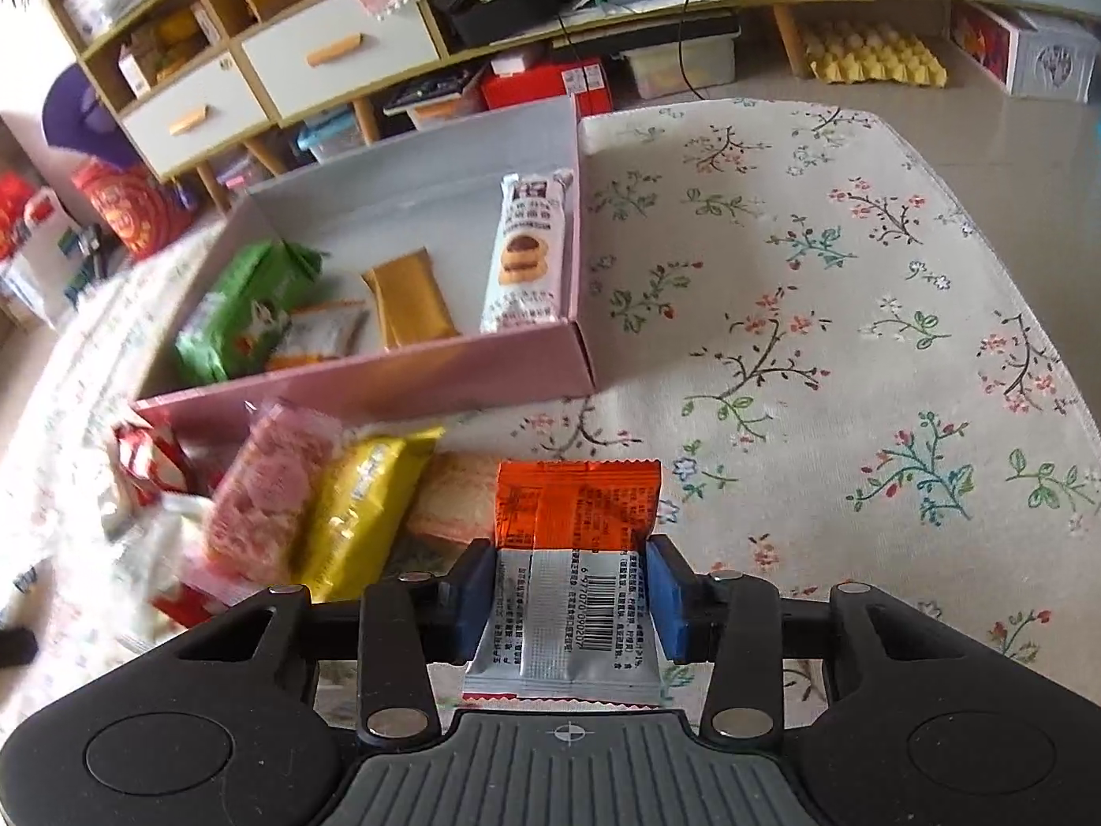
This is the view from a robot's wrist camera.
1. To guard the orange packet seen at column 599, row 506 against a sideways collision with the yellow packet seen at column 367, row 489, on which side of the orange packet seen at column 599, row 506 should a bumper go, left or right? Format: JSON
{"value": "left"}
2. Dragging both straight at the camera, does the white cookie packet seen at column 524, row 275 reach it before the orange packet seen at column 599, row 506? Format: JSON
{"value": "no"}
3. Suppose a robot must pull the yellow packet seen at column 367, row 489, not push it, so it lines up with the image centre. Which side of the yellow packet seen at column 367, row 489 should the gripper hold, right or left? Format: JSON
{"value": "right"}
